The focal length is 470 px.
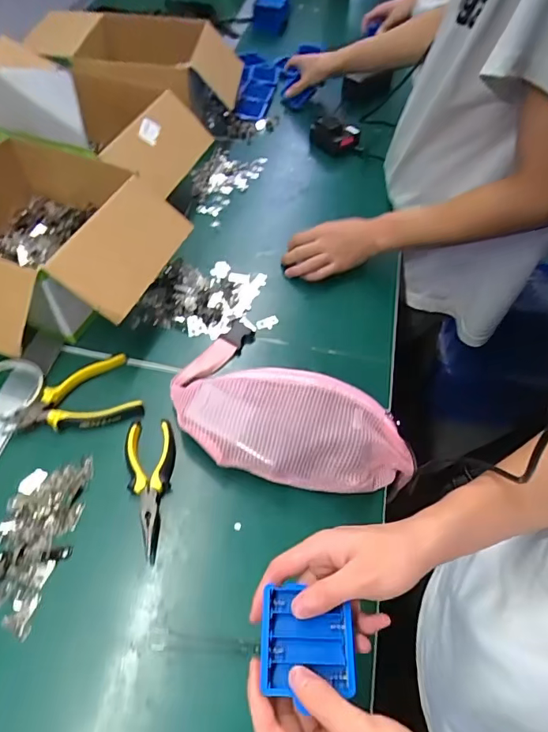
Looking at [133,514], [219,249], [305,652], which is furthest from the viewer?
[219,249]

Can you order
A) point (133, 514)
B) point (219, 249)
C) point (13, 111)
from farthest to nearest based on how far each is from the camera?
point (219, 249)
point (13, 111)
point (133, 514)

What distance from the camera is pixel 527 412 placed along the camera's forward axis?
1.31 m

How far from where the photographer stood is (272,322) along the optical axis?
26.36 inches

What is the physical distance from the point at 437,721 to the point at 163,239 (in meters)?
0.65

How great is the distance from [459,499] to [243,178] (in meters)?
0.66

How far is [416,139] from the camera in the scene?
1.994ft

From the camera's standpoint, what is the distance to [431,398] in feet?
4.23

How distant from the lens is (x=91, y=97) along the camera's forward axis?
817mm

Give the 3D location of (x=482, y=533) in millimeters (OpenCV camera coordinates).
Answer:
(166, 134, 374)

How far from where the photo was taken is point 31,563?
1.567 ft

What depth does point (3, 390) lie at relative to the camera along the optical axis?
0.60m

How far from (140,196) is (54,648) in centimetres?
53.9

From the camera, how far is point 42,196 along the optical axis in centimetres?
73.8

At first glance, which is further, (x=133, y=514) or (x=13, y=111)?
(x=13, y=111)

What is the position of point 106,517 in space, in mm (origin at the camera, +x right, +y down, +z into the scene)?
(-182, 165, 514)

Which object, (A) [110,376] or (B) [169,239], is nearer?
(A) [110,376]

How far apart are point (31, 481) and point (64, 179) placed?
1.447 feet

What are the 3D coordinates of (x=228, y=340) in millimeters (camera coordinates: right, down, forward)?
(-62, -35, 639)

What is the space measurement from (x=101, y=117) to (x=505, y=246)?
0.72m

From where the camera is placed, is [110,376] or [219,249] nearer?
[110,376]

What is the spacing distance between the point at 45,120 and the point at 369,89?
552 mm

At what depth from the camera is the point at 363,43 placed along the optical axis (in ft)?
2.41
